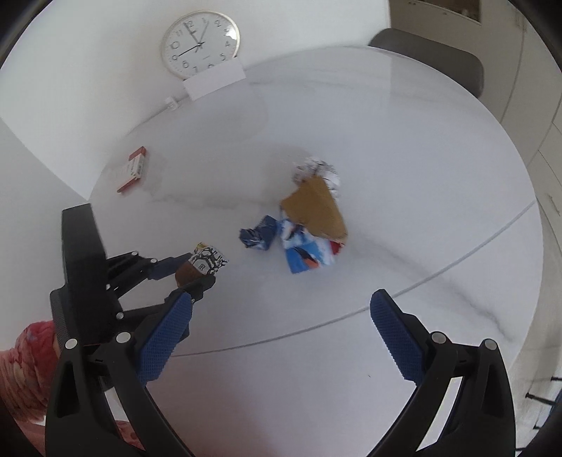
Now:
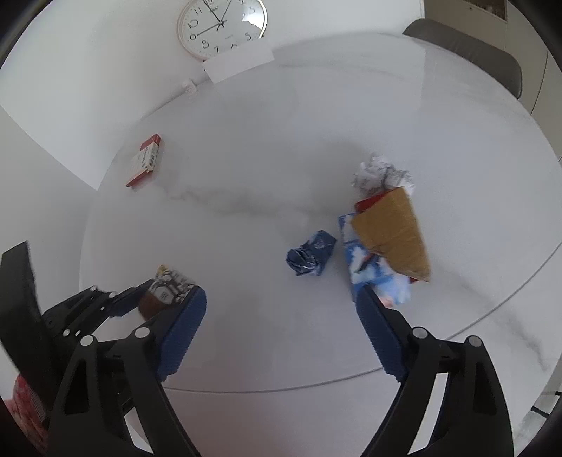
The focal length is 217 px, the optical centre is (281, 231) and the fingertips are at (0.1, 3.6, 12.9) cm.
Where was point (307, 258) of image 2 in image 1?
[254, 234]
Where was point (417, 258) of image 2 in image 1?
[330, 224]
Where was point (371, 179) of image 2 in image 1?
[302, 173]
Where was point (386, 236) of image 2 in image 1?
[306, 211]
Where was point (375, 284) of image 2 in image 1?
[303, 248]
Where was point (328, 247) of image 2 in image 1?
[270, 227]
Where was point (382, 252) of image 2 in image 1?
[303, 222]
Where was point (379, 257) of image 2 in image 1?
[302, 227]
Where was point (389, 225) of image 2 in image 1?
[307, 203]
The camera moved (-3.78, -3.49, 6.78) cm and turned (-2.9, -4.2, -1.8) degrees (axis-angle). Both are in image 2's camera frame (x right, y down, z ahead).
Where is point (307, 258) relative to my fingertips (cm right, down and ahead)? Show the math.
Match in image 1: (254, 234)
Lens distortion: small
With the camera's turn undone = (254, 234) rotated by (2.9, 4.2, 1.8) degrees = (270, 222)
Shift in x = 270 - 307 = -37 px
Pixels from centre = 270 - 281 = -11 px
Depth = (focal length * move right - pixels from centre * move ahead) / shift = (217 * (-3.78) - (-11) * 6.78) / (-37) = (-820.26 - (-74.58)) / (-37) = -745.68 / (-37) = 20.2 cm
Right of the camera = (x - centre x) * depth / focal length = (307 - 281) * 20.2 / 217 = 2.4 cm
Down from the camera = (y - centre y) * depth / focal length = (258 - 231) * 20.2 / 217 = 2.5 cm
Offset = (right, down, depth) - fingertips = (2.4, 2.5, 20.2) - (0.1, 3.6, 12.9) = (2.3, -1.1, 7.3) cm
Is that point where the fingertips would close? no
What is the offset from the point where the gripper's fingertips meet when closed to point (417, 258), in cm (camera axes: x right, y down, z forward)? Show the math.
Match in image 1: (330, 224)
Lens distortion: too large to triangulate
Depth by eye ~ 14.3 cm
Right of the camera ~ 10.6 cm
Down from the camera ~ 2.1 cm
Offset = (right, down, depth) - fingertips = (10.6, 2.1, 14.3) - (0.1, 3.6, 12.9) = (10.5, -1.5, 1.4) cm
Is that point where the fingertips would close? no
